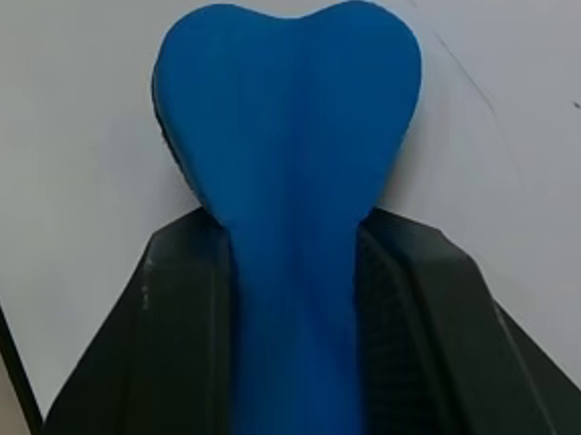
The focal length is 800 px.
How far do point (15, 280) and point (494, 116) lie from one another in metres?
0.080

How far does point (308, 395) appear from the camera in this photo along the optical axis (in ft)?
0.311

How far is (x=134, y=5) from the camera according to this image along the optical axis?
131mm

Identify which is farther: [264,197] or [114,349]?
[264,197]

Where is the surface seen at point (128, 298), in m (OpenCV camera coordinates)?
(-0.015, 0.008, 0.076)

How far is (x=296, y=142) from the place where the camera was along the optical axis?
9.6cm

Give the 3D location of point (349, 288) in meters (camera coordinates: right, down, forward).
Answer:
(0.006, 0.008, 0.094)

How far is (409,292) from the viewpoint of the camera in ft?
0.254

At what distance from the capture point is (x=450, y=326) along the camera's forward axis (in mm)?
73

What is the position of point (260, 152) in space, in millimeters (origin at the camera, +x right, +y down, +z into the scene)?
(-4, -8, 95)

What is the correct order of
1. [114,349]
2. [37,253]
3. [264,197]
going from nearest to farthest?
[114,349] → [264,197] → [37,253]

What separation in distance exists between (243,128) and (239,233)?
0.51 inches

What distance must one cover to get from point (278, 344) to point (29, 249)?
0.184 feet

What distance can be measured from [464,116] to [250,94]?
0.120ft

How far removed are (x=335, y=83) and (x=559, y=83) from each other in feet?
0.114

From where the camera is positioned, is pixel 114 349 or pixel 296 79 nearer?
pixel 114 349

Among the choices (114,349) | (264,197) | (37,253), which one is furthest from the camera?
(37,253)

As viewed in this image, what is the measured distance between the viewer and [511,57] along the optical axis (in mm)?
115

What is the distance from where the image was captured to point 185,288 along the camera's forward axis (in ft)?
0.244

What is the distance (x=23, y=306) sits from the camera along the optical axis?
0.129 m

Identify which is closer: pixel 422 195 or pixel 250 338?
pixel 250 338

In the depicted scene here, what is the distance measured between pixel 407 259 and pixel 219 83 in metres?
0.032

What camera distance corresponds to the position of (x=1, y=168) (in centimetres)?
13.2
